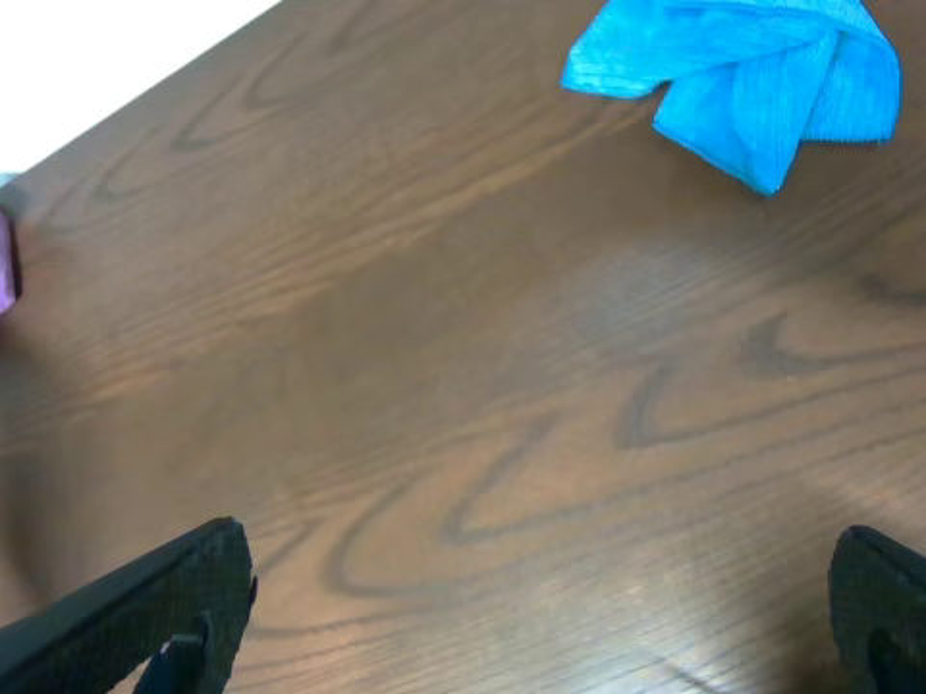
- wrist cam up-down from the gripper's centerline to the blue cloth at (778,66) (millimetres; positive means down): -67
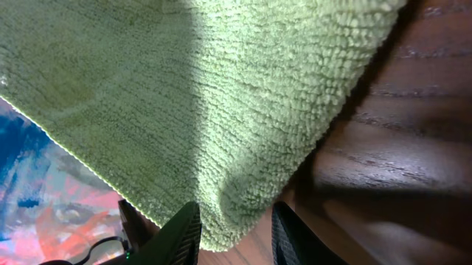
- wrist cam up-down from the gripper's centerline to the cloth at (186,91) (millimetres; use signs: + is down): -41
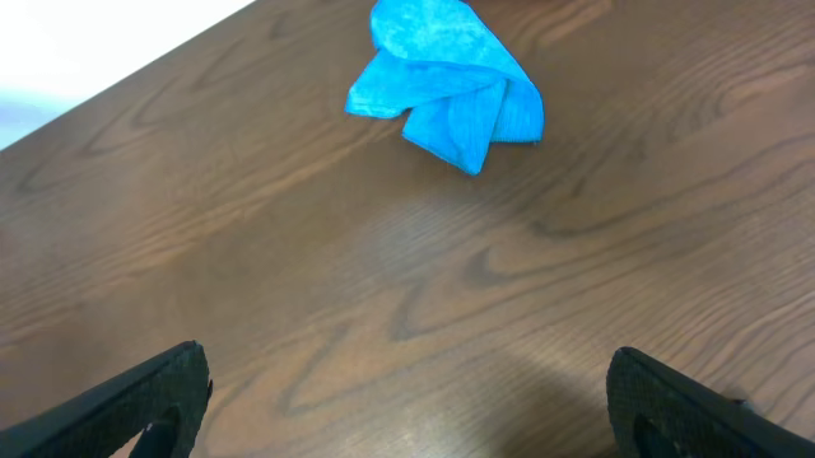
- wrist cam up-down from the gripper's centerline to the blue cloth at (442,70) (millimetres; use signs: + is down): -38
